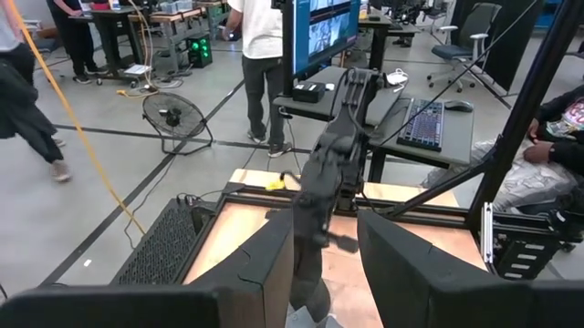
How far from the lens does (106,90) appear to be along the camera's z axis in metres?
3.993

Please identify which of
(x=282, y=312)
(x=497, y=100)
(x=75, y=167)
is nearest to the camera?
(x=282, y=312)

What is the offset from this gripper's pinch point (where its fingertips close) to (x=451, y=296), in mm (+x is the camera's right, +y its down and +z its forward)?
(18, 4, -57)

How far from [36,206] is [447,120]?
2723 mm

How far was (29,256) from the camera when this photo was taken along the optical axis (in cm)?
177.3

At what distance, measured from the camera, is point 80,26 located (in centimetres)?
386.8

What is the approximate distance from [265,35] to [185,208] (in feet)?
4.527

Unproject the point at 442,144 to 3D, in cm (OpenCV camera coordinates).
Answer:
(54.5, -8.4, 108.4)

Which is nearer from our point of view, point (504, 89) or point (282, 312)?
point (282, 312)

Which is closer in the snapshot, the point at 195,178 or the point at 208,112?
the point at 195,178

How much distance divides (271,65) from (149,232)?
5.054ft

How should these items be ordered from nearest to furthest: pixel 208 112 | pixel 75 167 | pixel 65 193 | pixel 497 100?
pixel 65 193
pixel 75 167
pixel 208 112
pixel 497 100

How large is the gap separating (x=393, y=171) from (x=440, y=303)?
2.505m

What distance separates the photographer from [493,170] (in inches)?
28.52

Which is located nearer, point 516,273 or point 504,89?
point 516,273

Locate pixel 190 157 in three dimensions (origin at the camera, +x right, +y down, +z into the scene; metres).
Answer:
(-0.961, -0.092, 2.730)

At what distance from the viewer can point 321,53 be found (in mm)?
1271

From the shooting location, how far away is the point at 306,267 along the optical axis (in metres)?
0.493

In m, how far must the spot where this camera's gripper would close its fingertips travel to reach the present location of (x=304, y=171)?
0.382

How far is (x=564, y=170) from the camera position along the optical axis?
53.29 inches

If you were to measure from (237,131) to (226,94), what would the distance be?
1.091 meters

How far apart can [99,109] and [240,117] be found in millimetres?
1721

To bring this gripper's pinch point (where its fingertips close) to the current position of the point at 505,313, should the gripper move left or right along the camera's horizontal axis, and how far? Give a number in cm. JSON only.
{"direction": "right", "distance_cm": 1.9}

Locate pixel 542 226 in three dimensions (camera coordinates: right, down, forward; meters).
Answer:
(0.700, 0.168, 0.824)

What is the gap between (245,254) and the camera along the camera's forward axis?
0.071 metres

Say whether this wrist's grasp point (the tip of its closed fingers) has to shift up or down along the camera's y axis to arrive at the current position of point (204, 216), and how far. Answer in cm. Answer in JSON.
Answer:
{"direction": "down", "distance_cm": 12.3}

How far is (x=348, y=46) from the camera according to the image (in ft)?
4.939
